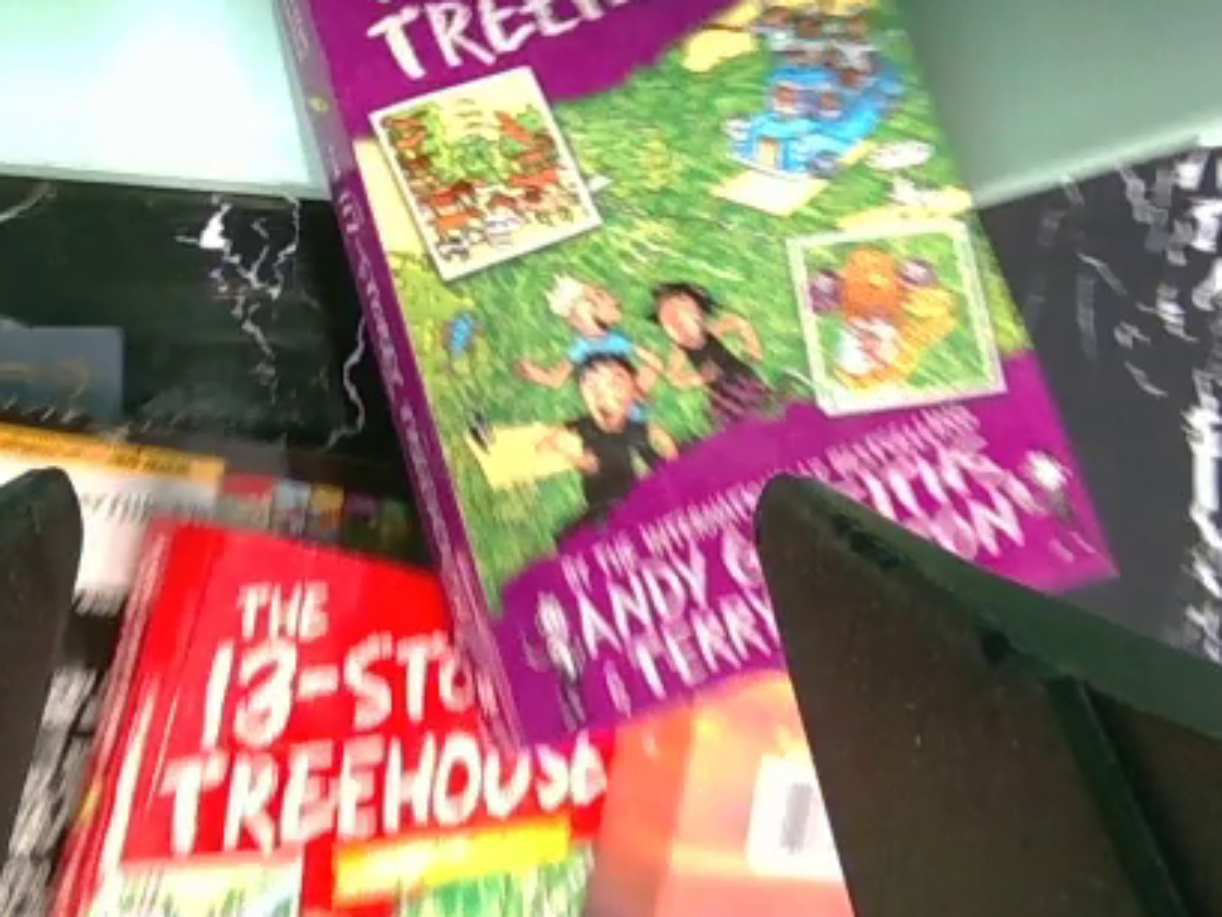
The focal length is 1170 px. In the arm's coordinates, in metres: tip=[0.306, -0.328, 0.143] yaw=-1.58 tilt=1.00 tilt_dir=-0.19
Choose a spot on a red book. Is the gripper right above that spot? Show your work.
Red book: pixel (315, 873)
Spot straight below the gripper: (299, 499)
Gap right in the picture ≈ 0.004 m
Gap up in the picture ≈ -0.073 m
Picture right, in the arm's axes = (cos(yaw), sin(yaw)) = (cos(-1.58), sin(-1.58)) = (-0.009, -1.000)
Picture up, in the arm's axes = (-sin(yaw), cos(yaw)) = (1.000, -0.009)
Move = gap right * picture right + gap up * picture up = 0.004 * (-0.009, -1.000) + (-0.073) * (1.000, -0.009) = (-0.073, -0.003) m
Target = tip + move = (0.306, -0.328) + (-0.073, -0.003) = (0.233, -0.331) m
Distance to move = sqrt((-0.073)^2 + (-0.003)^2) = 0.073 m
Lined up (within 0.02 m)? 0.073 >= 0.02, so no
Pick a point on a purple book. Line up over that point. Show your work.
Purple book: pixel (673, 267)
Spot straight below the gripper: (299, 499)
Gap right in the picture ≈ 0.073 m
Gap up in the picture ≈ 0.050 m
Picture right, in the arm's axes = (cos(yaw), sin(yaw)) = (cos(-1.58), sin(-1.58)) = (-0.009, -1.000)
Picture up, in the arm's axes = (-sin(yaw), cos(yaw)) = (1.000, -0.009)
Move = gap right * picture right + gap up * picture up = 0.073 * (-0.009, -1.000) + 0.050 * (1.000, -0.009) = (0.049, -0.073) m
Target = tip + move = (0.306, -0.328) + (0.049, -0.073) = (0.355, -0.401) m
Distance to move = sqrt(0.049^2 + (-0.073)^2) = 0.088 m
Lined up already (within 0.02 m)? 0.088 >= 0.02, so no
